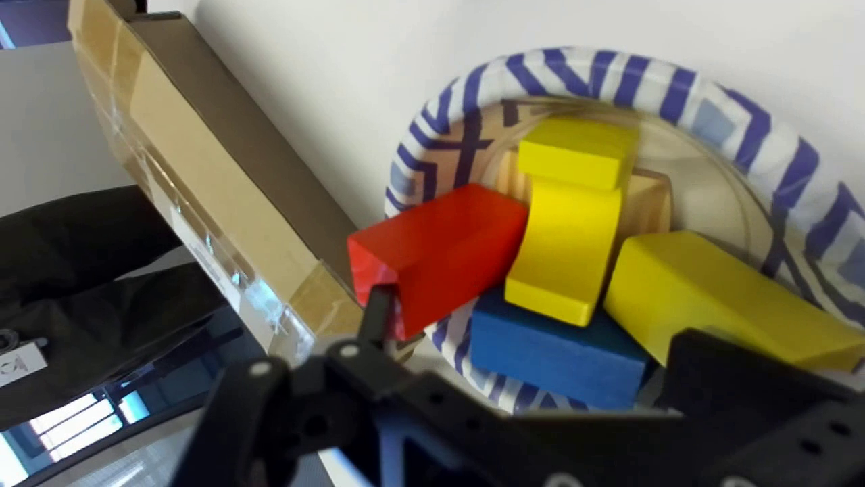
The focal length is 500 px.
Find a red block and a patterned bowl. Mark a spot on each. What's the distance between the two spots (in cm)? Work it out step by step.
Red block: pixel (439, 251), depth ≈ 16.3 cm
Patterned bowl: pixel (608, 78), depth ≈ 12.0 cm
Offset in the image plane ≈ 5.9 cm
Depth offset = 16.3 - 12.0 = 4.3 cm
Total distance = sqrt(offset in the image plane^2 + depth offset^2) = sqrt(5.9^2 + 4.3^2) = 7.3 cm
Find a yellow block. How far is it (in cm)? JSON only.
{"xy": [709, 291], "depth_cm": 13.7}
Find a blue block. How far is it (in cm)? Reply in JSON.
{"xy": [551, 359], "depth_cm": 17.3}
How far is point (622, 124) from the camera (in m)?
0.17
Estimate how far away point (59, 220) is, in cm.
97.9
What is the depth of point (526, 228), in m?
0.19
